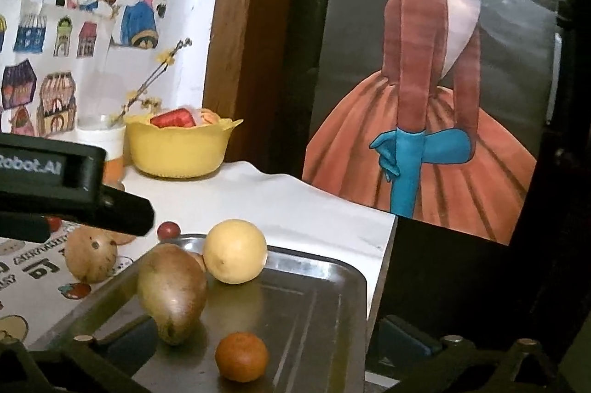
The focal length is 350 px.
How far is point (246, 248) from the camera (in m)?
0.281
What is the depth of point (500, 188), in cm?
71.5
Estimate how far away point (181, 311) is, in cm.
22.0
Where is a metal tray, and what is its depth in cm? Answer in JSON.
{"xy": [306, 305], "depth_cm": 28.6}
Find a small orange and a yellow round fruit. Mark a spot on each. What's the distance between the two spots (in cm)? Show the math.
Small orange: pixel (242, 357), depth ≈ 19.4 cm
Yellow round fruit: pixel (235, 249), depth ≈ 27.8 cm
Gap across the image ≈ 6.2 cm
Depth gap = 27.8 - 19.4 = 8.4 cm
Straight-line distance = √(gap across the image² + depth gap²) = √(6.2² + 8.4²) = 10.4 cm
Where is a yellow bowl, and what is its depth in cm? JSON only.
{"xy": [171, 152], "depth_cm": 51.8}
